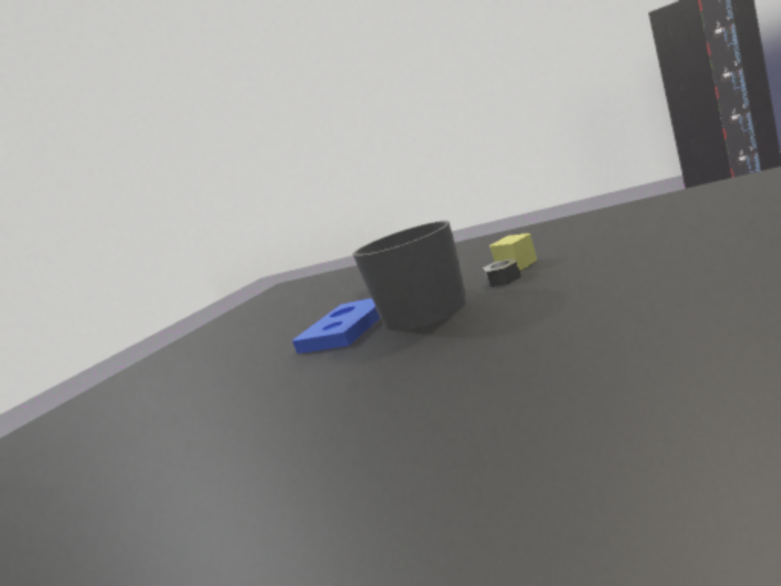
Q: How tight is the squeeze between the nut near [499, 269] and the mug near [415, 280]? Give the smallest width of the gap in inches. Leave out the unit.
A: 1.1
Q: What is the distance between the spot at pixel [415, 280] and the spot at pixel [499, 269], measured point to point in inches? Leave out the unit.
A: 4.0
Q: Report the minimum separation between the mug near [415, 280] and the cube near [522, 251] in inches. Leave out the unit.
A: 2.4
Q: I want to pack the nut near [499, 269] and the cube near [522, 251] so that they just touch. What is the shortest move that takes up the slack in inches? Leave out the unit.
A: 0.3
